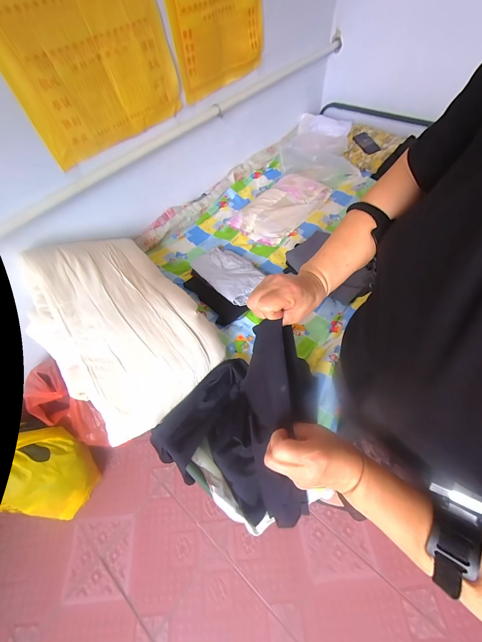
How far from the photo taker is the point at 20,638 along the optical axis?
32.63 inches

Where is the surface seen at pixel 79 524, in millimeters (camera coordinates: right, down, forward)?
(-628, 790, 995)

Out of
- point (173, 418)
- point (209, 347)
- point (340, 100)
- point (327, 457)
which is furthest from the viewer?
point (340, 100)

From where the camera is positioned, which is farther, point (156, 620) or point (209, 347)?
point (156, 620)

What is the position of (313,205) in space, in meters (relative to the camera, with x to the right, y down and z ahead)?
(0.342, -0.549, 1.213)

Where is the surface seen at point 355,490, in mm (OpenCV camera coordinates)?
(130, 193, 292)

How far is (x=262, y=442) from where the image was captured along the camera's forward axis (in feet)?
1.970

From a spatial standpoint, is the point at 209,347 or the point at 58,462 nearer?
the point at 209,347

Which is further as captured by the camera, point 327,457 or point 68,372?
point 68,372

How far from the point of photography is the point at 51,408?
35.56 inches

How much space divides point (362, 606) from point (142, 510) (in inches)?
32.66

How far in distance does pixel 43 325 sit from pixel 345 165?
5.049 feet

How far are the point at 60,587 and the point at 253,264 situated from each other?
1347 mm

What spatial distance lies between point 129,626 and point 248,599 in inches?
15.41

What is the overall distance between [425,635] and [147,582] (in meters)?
0.897

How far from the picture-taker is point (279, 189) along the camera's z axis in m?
1.258

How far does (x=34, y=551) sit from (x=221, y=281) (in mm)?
1229

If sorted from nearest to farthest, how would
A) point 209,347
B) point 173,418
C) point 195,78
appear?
1. point 173,418
2. point 209,347
3. point 195,78

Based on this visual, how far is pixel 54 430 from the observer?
2.935 ft

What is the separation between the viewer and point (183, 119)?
3.372 feet

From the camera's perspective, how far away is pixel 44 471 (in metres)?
0.848

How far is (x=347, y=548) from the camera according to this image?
90.7 cm

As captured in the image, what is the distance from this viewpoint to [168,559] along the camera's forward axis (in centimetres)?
92.9
